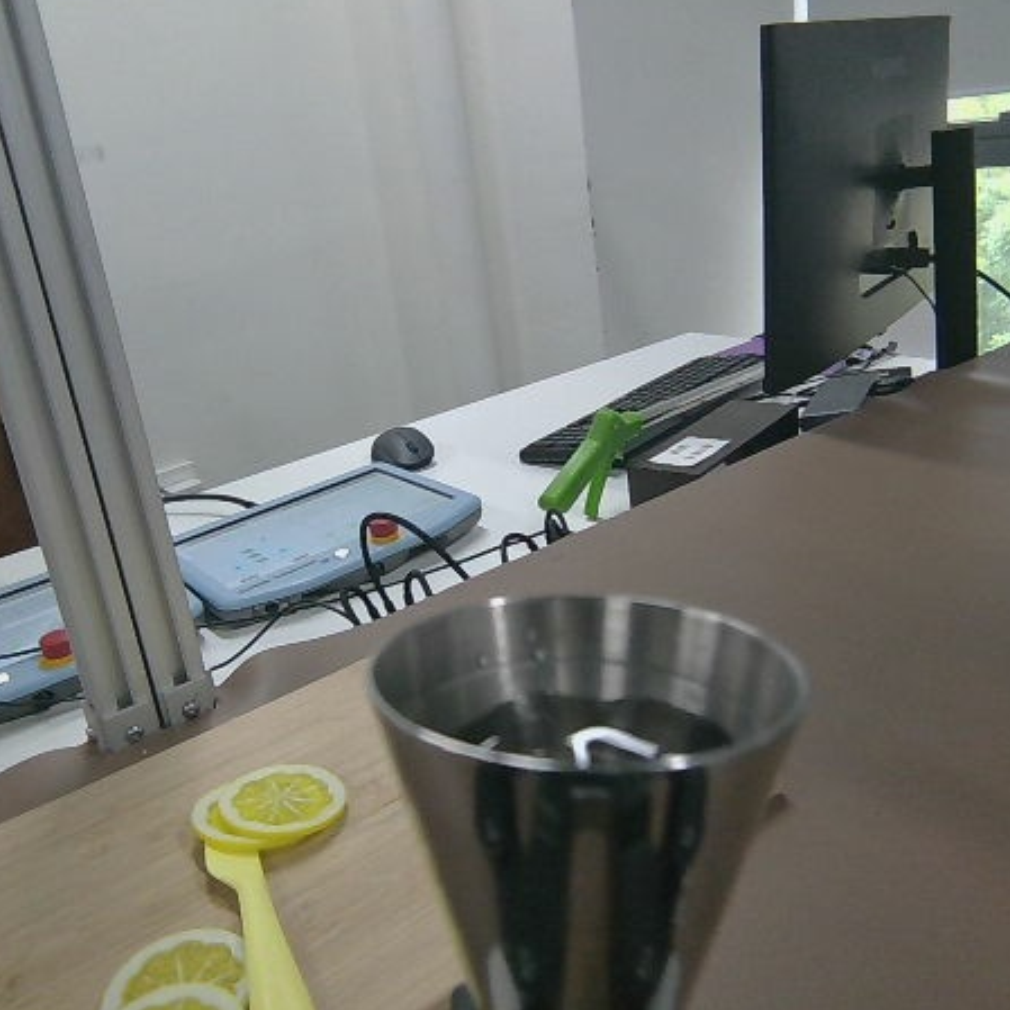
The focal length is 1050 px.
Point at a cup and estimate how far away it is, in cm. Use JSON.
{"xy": [585, 745], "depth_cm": 14.1}
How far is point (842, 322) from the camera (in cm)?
104.0
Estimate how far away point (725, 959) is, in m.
0.393
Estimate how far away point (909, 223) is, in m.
1.169
